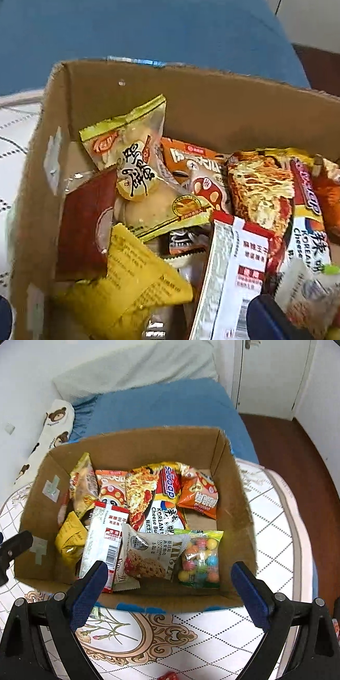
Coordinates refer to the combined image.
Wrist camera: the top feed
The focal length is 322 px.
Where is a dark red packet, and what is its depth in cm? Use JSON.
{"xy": [84, 230], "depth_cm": 25.7}
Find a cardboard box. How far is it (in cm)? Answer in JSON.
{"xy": [235, 93], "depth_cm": 26.1}
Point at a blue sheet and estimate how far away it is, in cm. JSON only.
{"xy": [125, 19], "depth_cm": 109.3}
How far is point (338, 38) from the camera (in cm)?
181.7
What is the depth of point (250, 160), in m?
0.303
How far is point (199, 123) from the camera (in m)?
0.296
